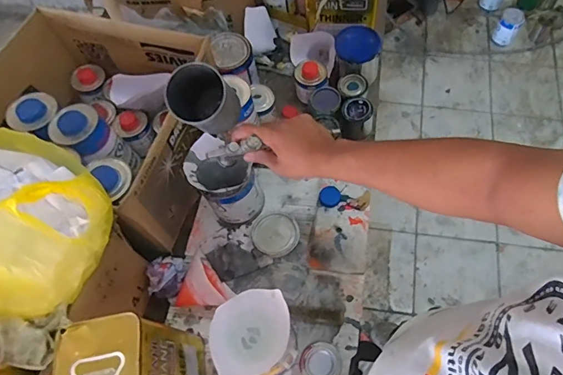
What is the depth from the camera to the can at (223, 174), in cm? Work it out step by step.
Opposite edges: (195, 142), (256, 218)
Real size across the view ≈ 18.6 cm
Size in the image = √((256 − 195)² + (218 − 142)²) = 97 px
Focal length ≈ 420 px
Depth = focal length × real size ÷ size in the image = 420 × 18.6 ÷ 97 = 80.5 cm
